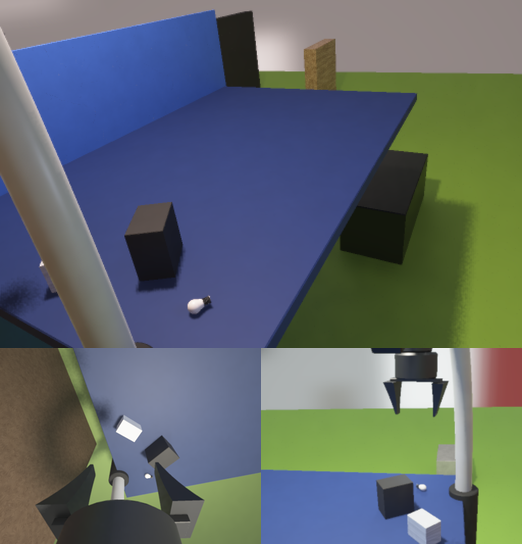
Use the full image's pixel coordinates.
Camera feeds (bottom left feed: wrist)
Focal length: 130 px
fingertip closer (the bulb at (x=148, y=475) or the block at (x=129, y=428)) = the block
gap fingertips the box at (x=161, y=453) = 0.29 m
